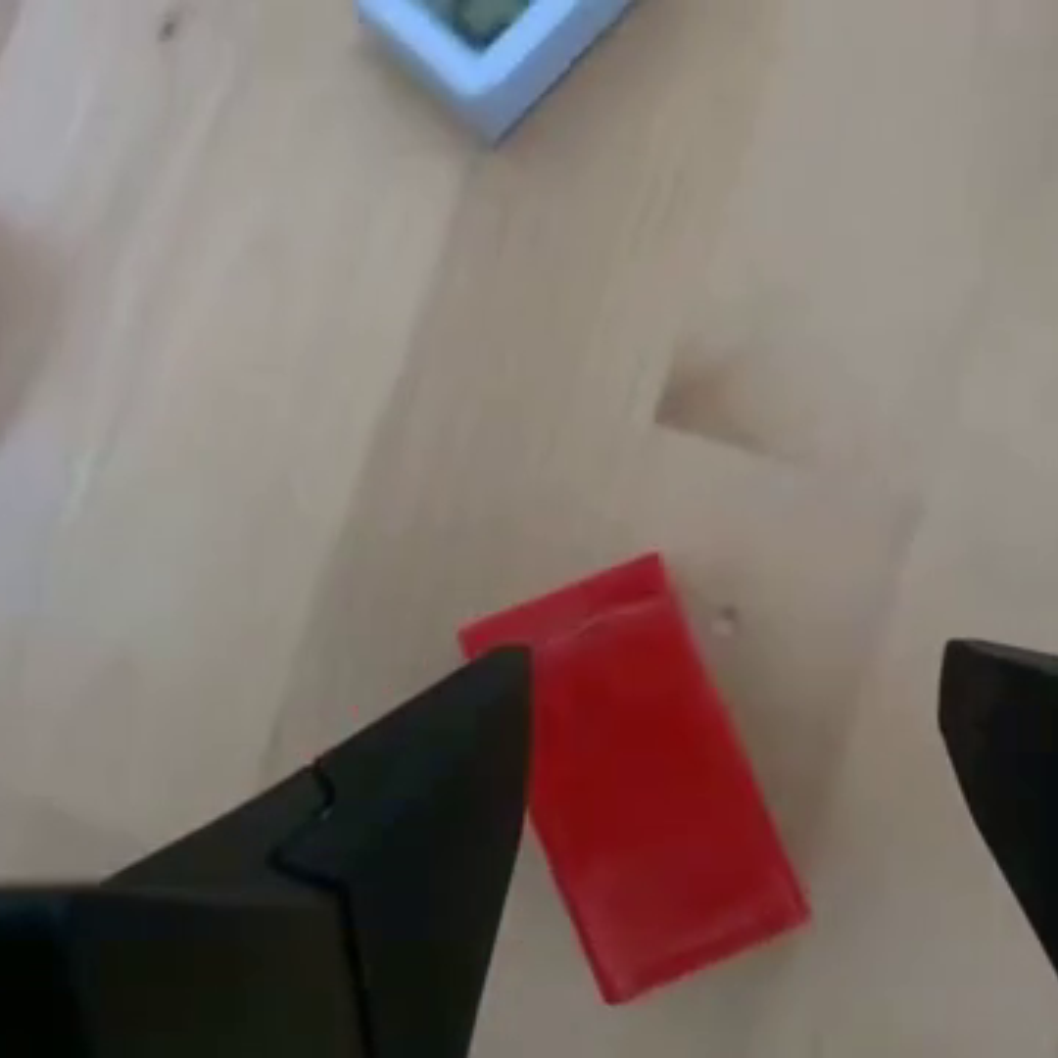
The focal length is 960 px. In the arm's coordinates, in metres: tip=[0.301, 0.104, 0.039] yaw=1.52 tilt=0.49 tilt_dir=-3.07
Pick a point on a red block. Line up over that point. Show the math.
Red block: at (642, 771)
Spot straight below the gripper: (746, 673)
Error right in the picture ~ -0.016 m
Error up in the picture ~ -0.014 m
Picture right, in the arm's axes = (cos(yaw), sin(yaw)) = (cos(1.52), sin(1.52)) = (0.051, 0.999)
Picture up, in the arm's axes = (-sin(yaw), cos(yaw)) = (-0.999, 0.051)
Move = error right * picture right + error up * picture up = -0.016 * (0.051, 0.999) + (-0.014) * (-0.999, 0.051) = (0.013, -0.017) m
New position = tip + move = (0.301, 0.104) + (0.013, -0.017) = (0.314, 0.087) m
Length of the move = sqrt(0.013**2 + (-0.017)**2) = 0.021 m
Lined up before moving (within 0.02 m)? 0.021 >= 0.02, so no
